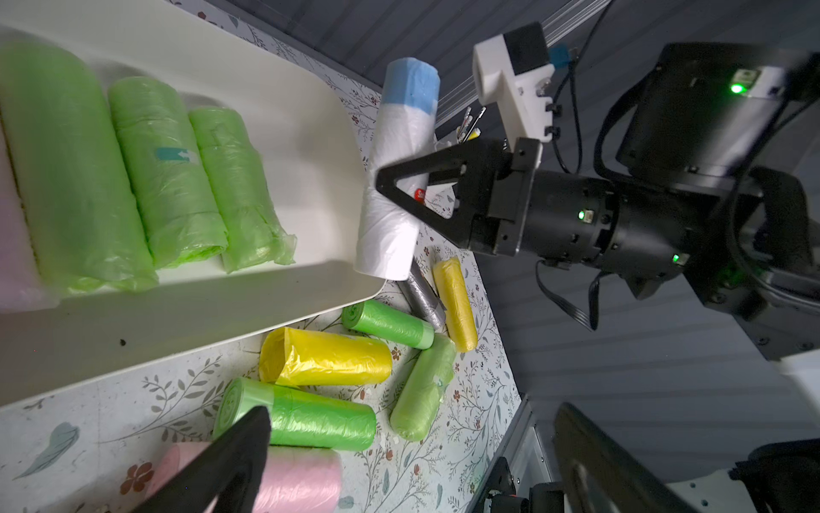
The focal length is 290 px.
### If the image were displayed upside down on a monitor, which of the yellow roll near (303, 357) or the pink roll near (300, 487) would a viewer see further down the screen?
the yellow roll

### In pixel coordinates where y counts downward from the top row, which of the pink roll near (300, 487) or the yellow roll near (303, 357) has the larger y value?
the pink roll

